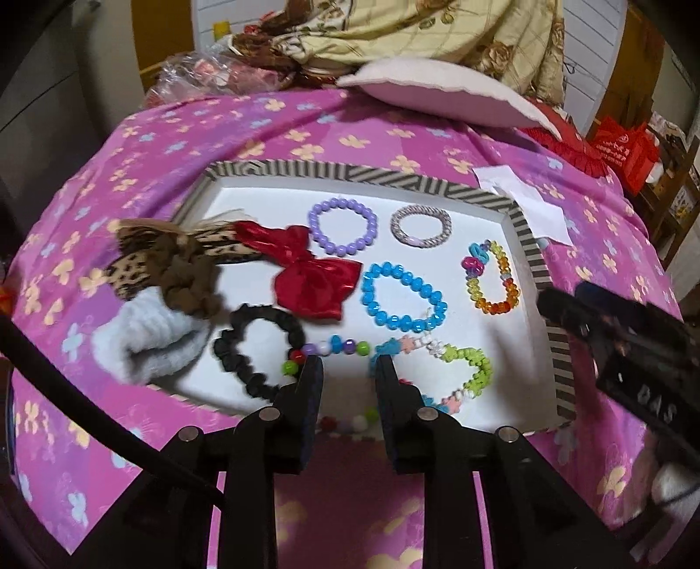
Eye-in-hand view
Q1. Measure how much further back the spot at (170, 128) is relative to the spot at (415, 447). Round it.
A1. 0.32 m behind.

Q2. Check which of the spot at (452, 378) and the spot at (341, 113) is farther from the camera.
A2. The spot at (341, 113), it's more distant.

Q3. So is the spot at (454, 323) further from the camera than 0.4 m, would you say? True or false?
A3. False.

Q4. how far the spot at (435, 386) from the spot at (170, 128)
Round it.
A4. The distance is about 0.62 m.

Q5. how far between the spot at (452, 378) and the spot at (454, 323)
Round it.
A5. About 0.04 m apart.

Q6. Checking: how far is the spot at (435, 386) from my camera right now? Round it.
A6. Roughly 0.17 m.

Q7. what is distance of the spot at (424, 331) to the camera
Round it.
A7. The depth is 0.19 m.

